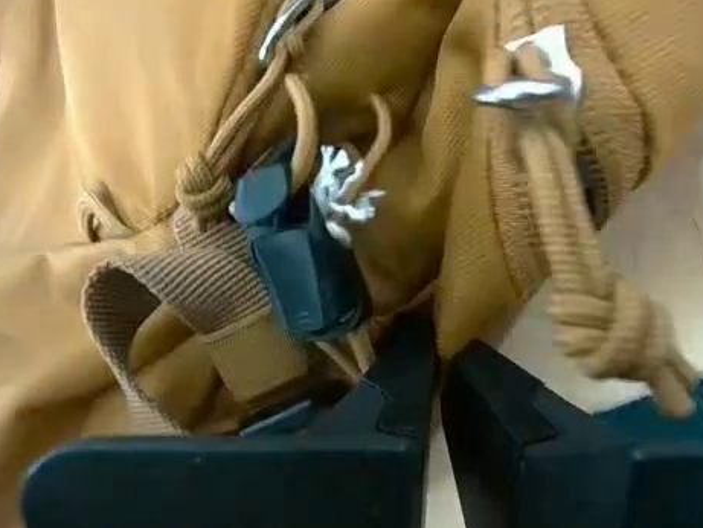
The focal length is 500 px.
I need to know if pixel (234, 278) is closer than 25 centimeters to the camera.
Yes
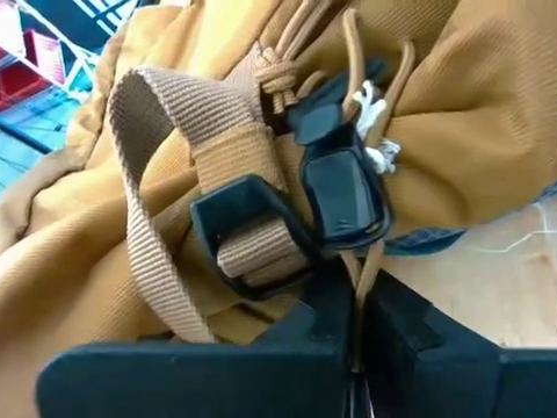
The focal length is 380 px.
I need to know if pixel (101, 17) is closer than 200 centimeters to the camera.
No
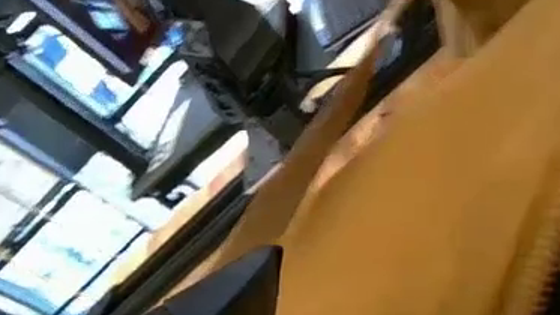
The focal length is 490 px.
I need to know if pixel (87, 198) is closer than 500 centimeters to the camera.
Yes
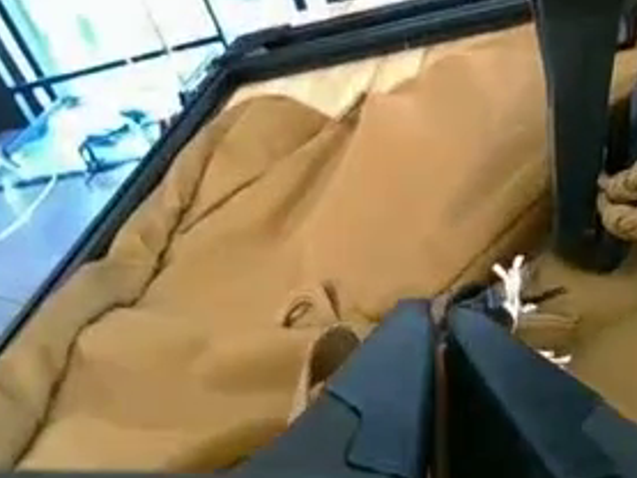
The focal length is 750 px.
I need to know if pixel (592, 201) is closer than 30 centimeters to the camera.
Yes
